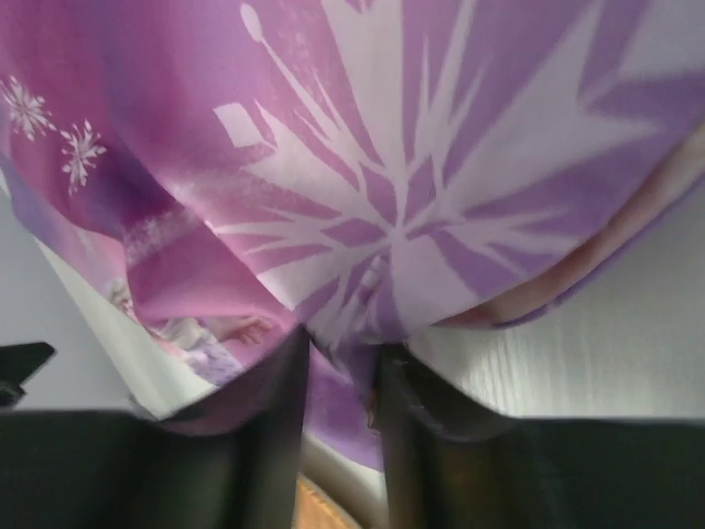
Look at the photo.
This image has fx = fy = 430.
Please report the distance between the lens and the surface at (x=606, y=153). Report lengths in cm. About 8.2 centimeters from the camera.
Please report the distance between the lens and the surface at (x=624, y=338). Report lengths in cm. About 9.9 centimeters from the camera.
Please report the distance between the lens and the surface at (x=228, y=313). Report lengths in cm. About 17.6 centimeters from the camera.
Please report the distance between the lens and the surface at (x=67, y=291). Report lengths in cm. About 62.3 centimeters from the camera.
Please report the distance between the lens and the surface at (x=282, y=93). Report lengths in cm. About 12.7 centimeters from the camera.
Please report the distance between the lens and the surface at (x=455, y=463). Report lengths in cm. About 4.7 centimeters from the camera.
